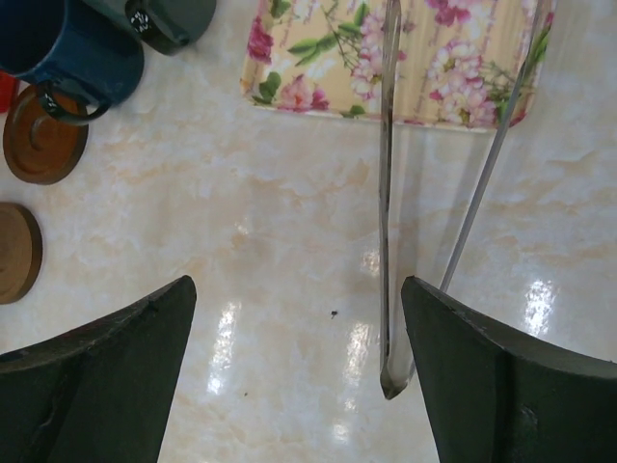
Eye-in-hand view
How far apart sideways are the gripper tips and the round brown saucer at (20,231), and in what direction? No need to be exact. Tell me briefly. Should be 294 mm left.
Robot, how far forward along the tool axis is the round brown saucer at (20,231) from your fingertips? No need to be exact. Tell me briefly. Approx. 172 mm.
